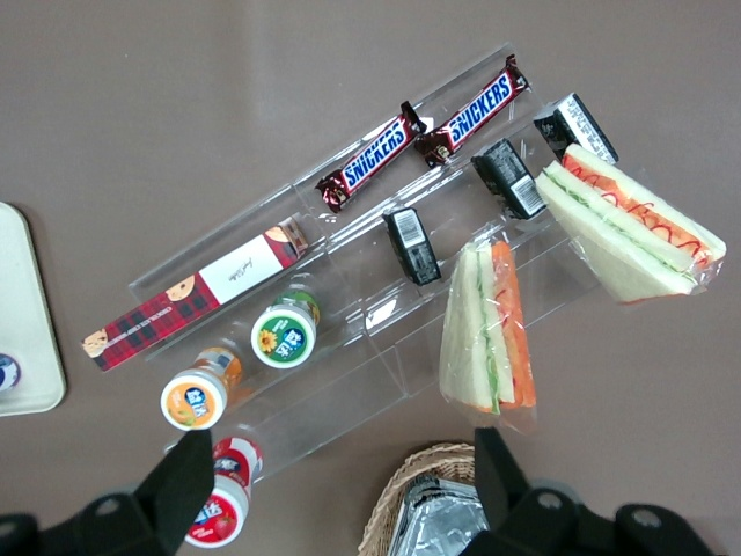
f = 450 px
Sideways move to line up with the sandwich at 644,249, please. No need to be exact. Answer in a sentence. Centering the tool tip on the sandwich at 644,249 calls for a sideways translation of 20 centimetres right.
How far is the sandwich at 644,249 beyond where the jaws currently end, along the gripper axis? No need to be exact. Answer in a sentence. The forward distance from the fingertips along the tool axis to the sandwich at 644,249 is 17 centimetres.
Hand frame: the sandwich at 644,249's up/down offset from the tool axis? No need to be exact. Answer in a sentence. The up/down move of the end effector in its own frame that lines it up with the sandwich at 644,249 is 5 centimetres up.
